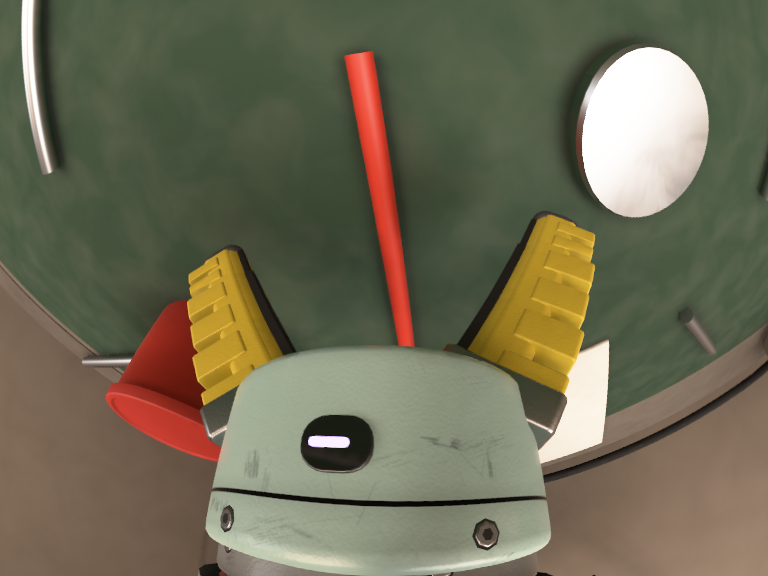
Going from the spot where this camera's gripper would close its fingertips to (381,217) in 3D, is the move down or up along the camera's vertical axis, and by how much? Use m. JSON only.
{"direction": "up", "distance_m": 0.023}

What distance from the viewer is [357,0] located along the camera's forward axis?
0.287 ft

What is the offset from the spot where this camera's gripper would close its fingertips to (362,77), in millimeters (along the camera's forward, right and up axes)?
(-15, -9, 71)

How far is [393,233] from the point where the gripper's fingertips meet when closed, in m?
0.041

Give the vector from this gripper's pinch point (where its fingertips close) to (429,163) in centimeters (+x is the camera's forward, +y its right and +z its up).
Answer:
(2.2, 2.1, 4.8)

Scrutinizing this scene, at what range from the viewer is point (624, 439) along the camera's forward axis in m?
0.886

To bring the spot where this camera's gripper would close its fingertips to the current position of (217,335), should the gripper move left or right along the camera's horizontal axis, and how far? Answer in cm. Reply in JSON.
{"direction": "left", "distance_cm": 4.7}

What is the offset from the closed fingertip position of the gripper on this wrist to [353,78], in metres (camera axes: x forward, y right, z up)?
(-0.014, -0.013, 0.072)

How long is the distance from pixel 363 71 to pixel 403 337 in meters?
0.164

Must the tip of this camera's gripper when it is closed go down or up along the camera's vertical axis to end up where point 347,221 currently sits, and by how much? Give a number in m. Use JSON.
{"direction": "up", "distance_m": 0.025}

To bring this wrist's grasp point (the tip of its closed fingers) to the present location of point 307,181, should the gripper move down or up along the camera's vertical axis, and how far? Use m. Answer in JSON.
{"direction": "up", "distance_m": 0.042}

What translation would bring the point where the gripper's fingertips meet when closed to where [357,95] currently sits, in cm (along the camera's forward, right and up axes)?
(-0.9, -1.1, 6.6)

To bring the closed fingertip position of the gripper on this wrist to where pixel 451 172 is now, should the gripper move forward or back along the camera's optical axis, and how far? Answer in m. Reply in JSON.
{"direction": "forward", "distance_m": 0.025}

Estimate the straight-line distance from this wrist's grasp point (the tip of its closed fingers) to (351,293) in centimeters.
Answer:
8.7

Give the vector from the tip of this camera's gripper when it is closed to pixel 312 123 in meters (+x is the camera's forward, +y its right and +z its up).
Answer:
(0.009, -0.033, 0.064)

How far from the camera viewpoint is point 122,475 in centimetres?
142.4

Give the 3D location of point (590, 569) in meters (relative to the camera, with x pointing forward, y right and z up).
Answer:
(0.626, 0.758, -1.033)

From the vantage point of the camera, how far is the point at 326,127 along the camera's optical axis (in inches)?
5.04
